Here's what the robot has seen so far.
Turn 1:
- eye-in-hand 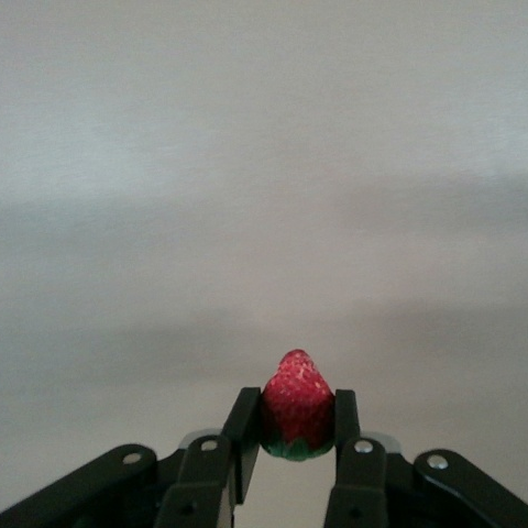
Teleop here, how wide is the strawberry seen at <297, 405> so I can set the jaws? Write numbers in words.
Three centimetres.
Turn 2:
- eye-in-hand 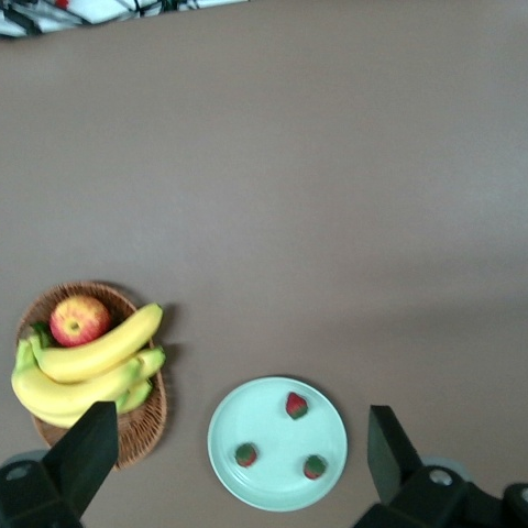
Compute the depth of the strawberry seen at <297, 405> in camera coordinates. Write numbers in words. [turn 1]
Fourteen centimetres.
